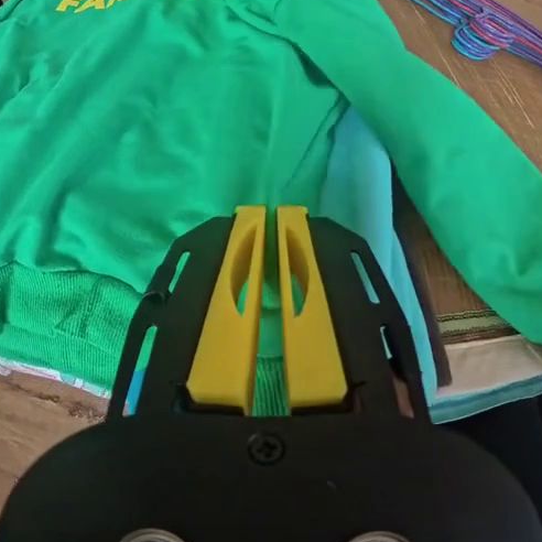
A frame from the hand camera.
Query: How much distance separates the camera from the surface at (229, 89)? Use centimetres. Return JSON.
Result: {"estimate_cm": 26.2}
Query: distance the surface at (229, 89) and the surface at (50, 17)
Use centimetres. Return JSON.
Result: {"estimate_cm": 38.1}
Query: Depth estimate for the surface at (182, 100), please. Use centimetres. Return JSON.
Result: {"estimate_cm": 26.9}
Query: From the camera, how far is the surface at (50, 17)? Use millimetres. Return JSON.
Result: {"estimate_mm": 303}
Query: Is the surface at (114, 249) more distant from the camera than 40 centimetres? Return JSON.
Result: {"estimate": false}
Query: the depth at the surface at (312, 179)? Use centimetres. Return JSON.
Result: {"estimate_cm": 23.1}
